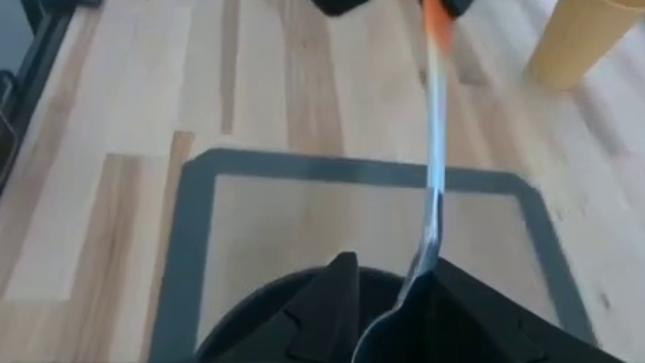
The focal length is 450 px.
- Is the point at (406, 244) further back in the scene than the point at (14, 36)?
A) No
B) Yes
- A) No
- please estimate depth for the point at (182, 217)
A) 10.4 centimetres
B) 6.0 centimetres
C) 31.0 centimetres
D) 18.0 centimetres
- C) 31.0 centimetres
- Find the distance between the point at (594, 7) and the camera.
A) 16.6 centimetres
B) 40.0 centimetres
C) 25.7 centimetres
- B) 40.0 centimetres
- Give an estimate of the distance between the point at (374, 21) and the point at (43, 52).
A) 31.4 centimetres
B) 51.9 centimetres
- A) 31.4 centimetres
- What's the distance from my viewpoint to the point at (374, 21)?
A) 34.9 centimetres
B) 24.6 centimetres
C) 49.5 centimetres
- C) 49.5 centimetres
